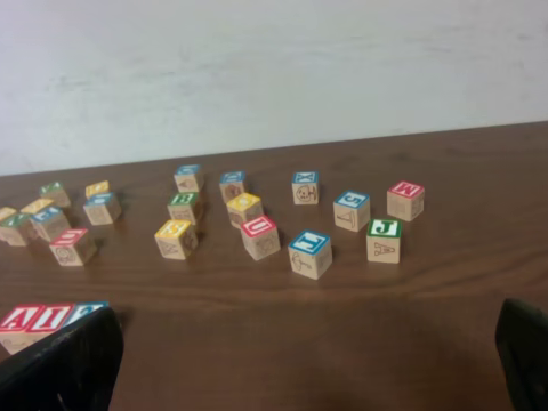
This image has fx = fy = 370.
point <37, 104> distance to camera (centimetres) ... 63.2
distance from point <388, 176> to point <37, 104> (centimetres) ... 57.5
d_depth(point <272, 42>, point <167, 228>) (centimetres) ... 13.8
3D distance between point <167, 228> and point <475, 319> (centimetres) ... 30.5
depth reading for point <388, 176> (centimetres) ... 48.3
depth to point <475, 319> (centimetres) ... 27.6
